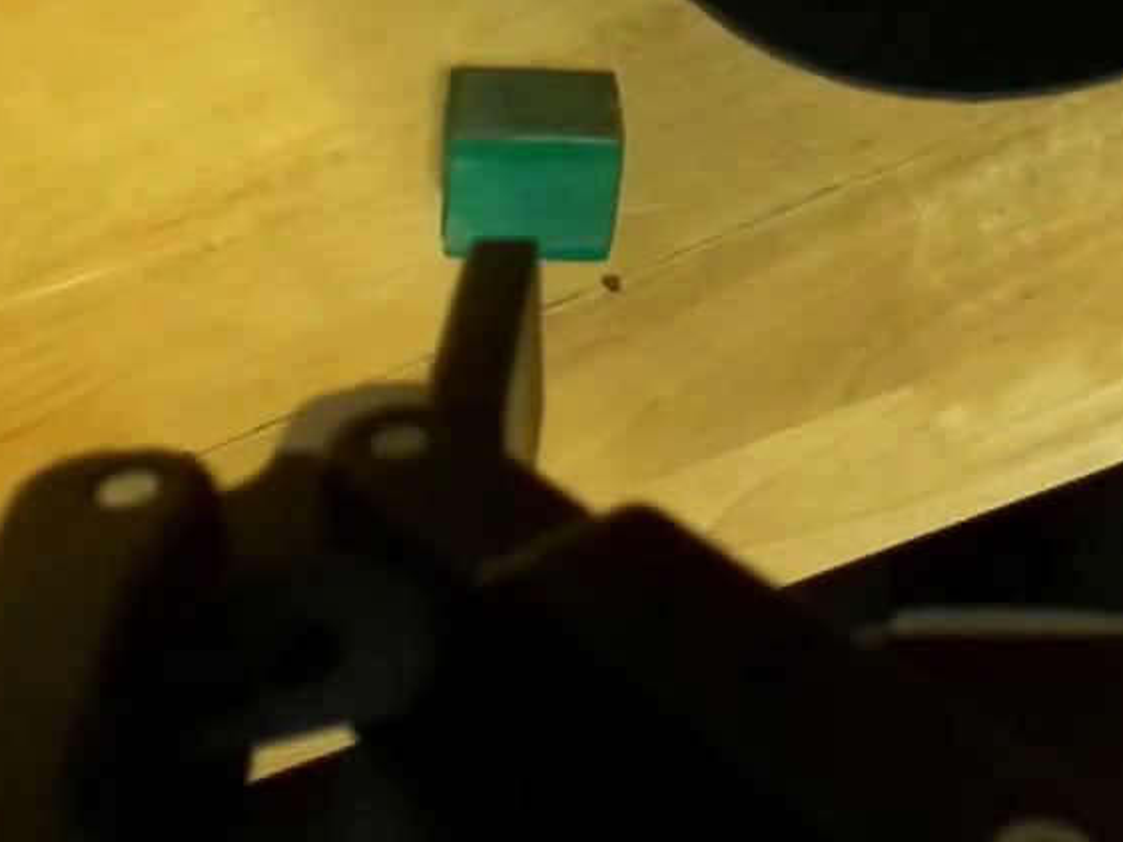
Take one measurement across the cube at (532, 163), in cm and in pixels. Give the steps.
True size ≈ 4.2 cm
Opposite edges: (441, 160), (623, 167)
Size in the image = √((623 − 441)² + (167 − 160)²) = 182 px
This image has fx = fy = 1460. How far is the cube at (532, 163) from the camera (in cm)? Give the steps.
Depth = focal length × true size ÷ size in the image = 1460 × 4.2 ÷ 182 = 33.7 cm
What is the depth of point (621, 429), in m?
0.418
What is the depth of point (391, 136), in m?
0.355
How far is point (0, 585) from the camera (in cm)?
9.3
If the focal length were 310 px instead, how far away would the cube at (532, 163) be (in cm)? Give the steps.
Depth = focal length × true size ÷ size in the image = 310 × 4.2 ÷ 182 = 7.2 cm
